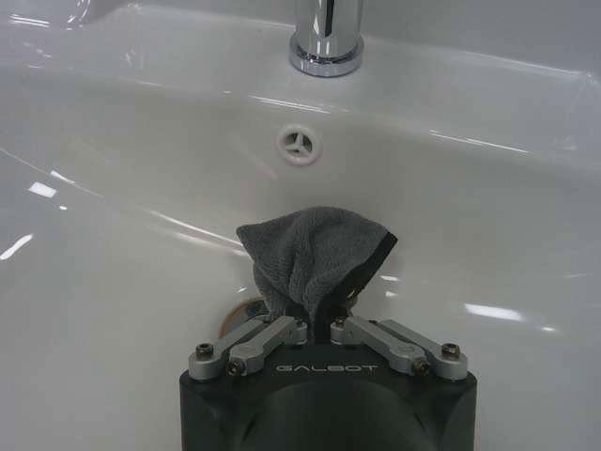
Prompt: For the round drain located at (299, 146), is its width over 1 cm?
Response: Yes.

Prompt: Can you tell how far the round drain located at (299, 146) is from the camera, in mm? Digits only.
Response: 224

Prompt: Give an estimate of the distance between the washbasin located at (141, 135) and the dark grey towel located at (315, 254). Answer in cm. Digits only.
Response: 15.0

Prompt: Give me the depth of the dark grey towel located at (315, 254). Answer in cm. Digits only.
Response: 20.3

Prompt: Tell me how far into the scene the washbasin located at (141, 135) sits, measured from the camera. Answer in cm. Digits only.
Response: 25.2

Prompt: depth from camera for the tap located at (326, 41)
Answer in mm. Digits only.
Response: 221

